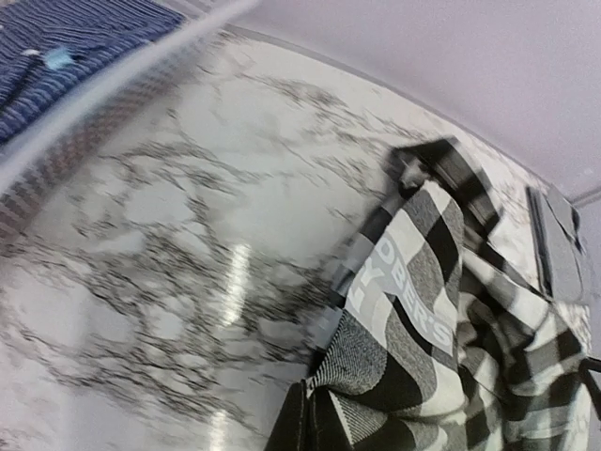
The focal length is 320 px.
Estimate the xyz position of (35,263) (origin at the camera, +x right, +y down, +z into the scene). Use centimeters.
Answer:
(-21.2, 2.5, 18.4)

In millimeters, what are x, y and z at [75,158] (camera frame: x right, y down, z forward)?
(-186, -59, 204)

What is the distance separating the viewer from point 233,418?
211 millimetres

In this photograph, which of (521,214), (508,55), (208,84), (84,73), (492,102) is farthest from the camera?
(521,214)

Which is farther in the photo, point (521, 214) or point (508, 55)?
point (521, 214)

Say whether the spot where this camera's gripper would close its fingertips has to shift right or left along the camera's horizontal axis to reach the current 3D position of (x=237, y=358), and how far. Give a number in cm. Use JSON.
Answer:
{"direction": "left", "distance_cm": 5.5}

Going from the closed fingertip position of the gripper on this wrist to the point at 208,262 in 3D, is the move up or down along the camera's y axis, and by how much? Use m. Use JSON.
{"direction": "up", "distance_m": 0.029}

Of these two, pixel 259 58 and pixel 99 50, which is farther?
pixel 259 58

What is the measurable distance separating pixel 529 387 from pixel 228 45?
0.523 meters

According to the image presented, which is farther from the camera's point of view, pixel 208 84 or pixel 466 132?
pixel 466 132

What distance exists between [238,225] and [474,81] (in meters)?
0.399

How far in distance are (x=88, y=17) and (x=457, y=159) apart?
15.78 inches

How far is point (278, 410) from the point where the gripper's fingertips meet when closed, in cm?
16.2

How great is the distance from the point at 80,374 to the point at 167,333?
0.079 meters

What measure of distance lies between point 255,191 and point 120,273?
136 mm

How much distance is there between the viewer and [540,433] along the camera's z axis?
0.231m

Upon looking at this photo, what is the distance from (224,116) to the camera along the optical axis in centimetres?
29.1

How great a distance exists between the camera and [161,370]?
20.3 cm

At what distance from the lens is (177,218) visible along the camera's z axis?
9.62 inches

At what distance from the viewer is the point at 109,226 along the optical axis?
219mm

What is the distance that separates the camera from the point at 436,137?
1.367 ft

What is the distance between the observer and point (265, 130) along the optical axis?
304mm

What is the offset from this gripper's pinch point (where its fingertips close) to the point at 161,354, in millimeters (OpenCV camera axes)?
(-109, 38, 114)

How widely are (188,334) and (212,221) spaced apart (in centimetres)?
9.4

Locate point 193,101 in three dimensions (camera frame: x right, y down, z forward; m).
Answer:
(-0.111, -0.128, 0.283)

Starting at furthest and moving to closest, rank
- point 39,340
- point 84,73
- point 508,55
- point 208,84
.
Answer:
point 508,55, point 208,84, point 39,340, point 84,73

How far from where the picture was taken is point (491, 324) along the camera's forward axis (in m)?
0.300
